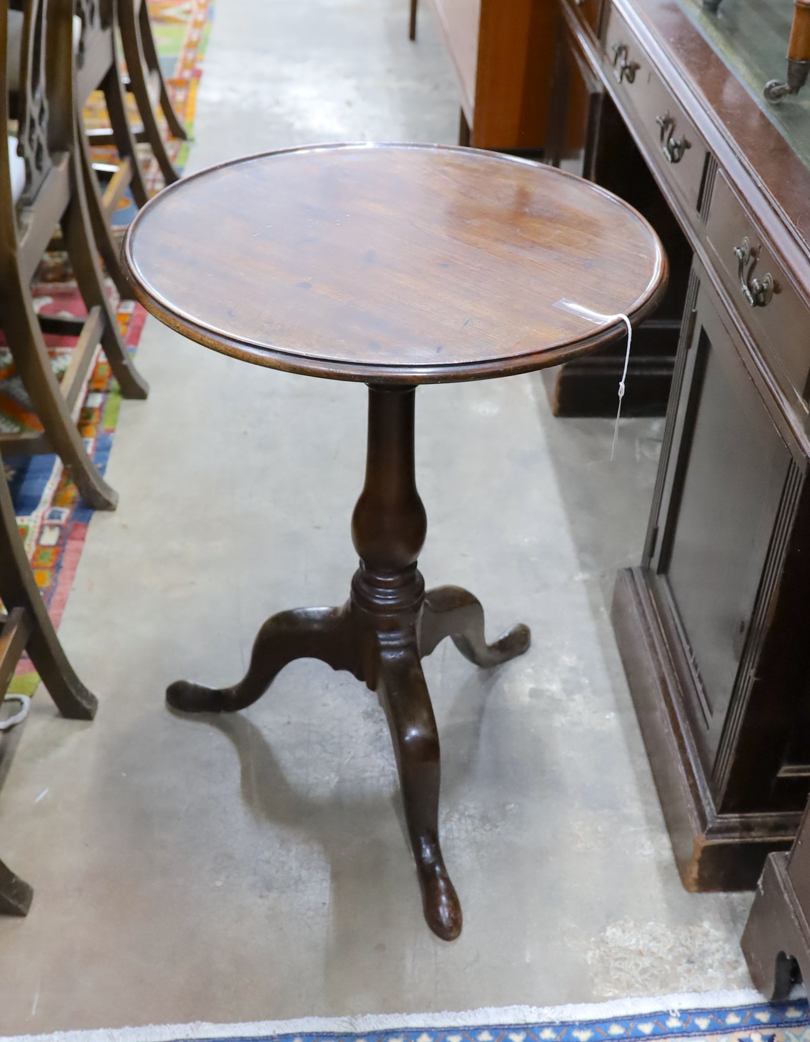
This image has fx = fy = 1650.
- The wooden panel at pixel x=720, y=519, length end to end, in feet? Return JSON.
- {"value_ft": 1.5}
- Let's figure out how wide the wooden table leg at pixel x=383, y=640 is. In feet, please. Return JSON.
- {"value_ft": 1.3}
